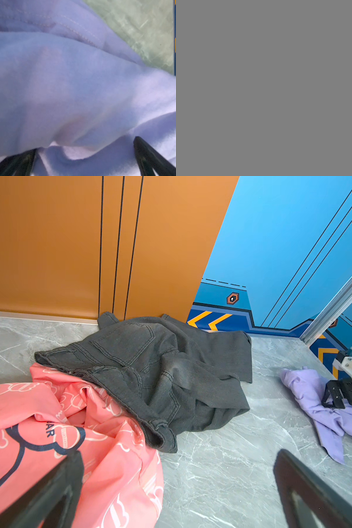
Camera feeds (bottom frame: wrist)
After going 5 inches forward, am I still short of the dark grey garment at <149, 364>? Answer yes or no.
Yes.

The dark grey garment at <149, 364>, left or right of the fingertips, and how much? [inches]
Something like 2.5 inches left.

